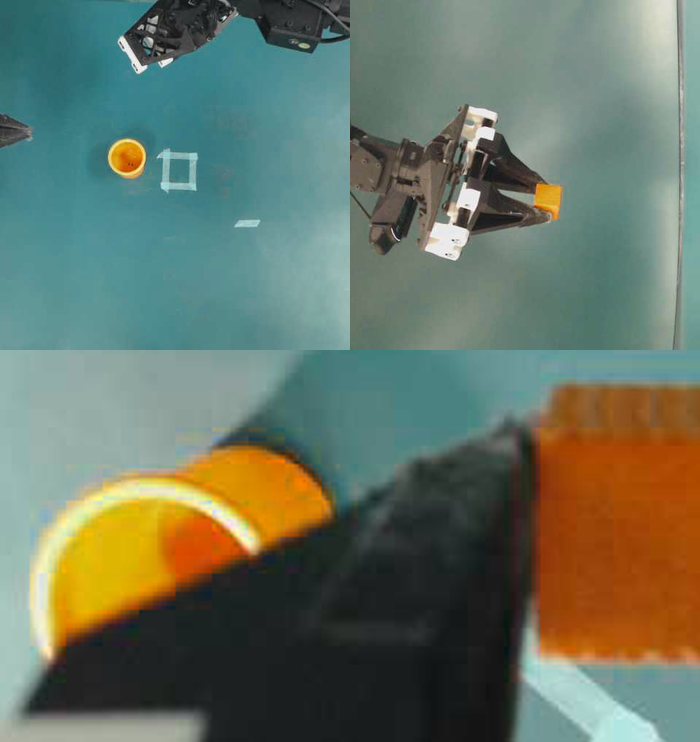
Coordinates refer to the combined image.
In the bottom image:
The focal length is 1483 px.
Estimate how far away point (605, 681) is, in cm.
33.0
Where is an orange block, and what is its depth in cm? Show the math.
Position in the image: (657, 549)
Edges: (654, 385), (654, 663)
Size in the image = 663 - 385 = 278 px
Real size ≈ 2.7 cm
Depth = focal length · real size / size in the image = 1483 · 2.7 / 278 = 14.4 cm
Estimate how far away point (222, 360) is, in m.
0.33
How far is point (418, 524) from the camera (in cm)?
10.4
